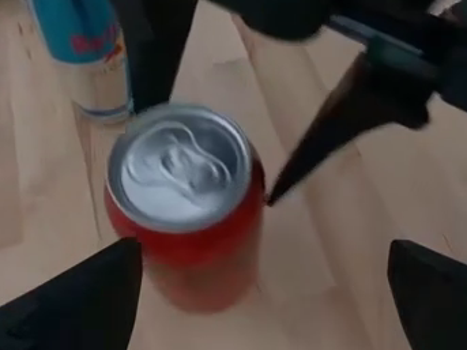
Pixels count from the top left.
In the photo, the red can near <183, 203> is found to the left of the gripper.
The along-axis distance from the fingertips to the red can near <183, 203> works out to 50 millimeters.
